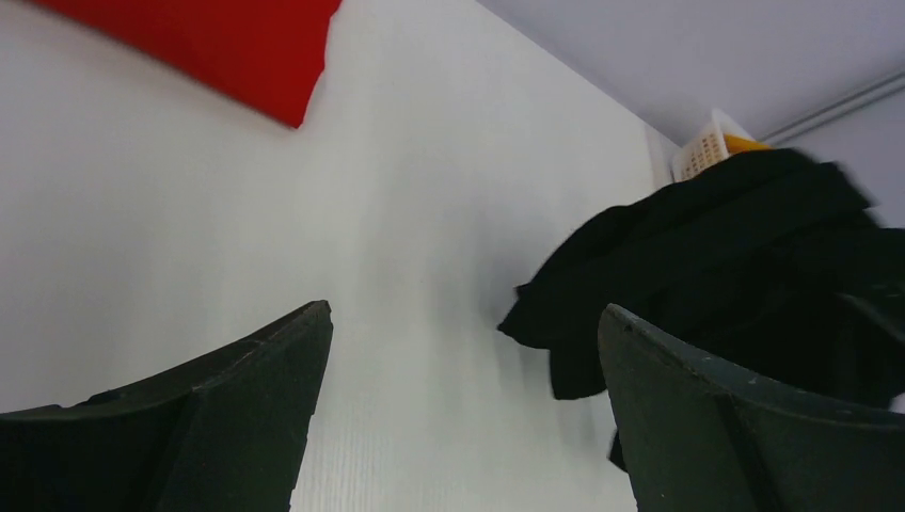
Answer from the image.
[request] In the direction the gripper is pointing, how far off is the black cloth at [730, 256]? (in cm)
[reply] about 9.5 cm
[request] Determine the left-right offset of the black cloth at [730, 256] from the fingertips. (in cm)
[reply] right 16.1 cm
